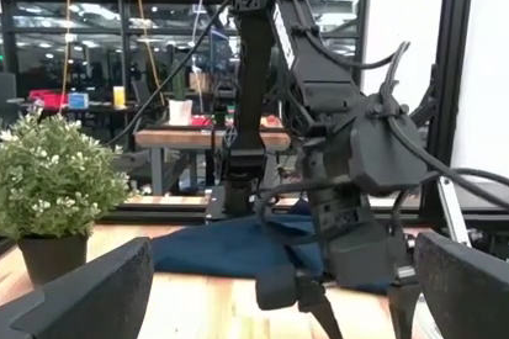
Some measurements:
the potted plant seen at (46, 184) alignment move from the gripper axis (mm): left by 230, down by 95
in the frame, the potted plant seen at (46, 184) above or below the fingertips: above
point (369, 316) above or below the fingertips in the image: below
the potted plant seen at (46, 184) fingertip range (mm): 400
